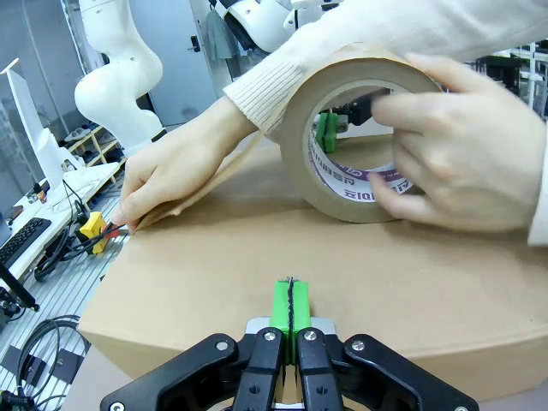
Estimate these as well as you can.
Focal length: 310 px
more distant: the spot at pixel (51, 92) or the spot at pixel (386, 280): spot at pixel (51, 92)
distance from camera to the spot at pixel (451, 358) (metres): 0.122
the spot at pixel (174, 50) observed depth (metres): 3.245
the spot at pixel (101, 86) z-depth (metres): 0.507
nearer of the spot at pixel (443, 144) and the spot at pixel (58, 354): spot at pixel (443, 144)
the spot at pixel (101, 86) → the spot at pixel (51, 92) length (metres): 2.739
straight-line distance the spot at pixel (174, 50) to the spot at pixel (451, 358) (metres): 3.939
